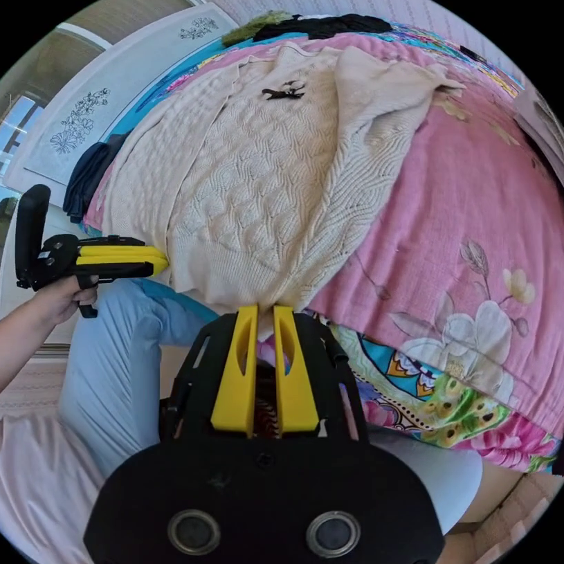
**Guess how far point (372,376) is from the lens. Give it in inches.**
roughly 7 inches

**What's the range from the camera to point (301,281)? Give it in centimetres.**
roughly 17 centimetres

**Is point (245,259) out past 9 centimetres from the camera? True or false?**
true

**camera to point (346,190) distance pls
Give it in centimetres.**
roughly 15 centimetres

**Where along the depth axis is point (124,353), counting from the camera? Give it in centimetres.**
roughly 29 centimetres

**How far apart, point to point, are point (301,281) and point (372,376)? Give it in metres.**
roughly 0.12 metres

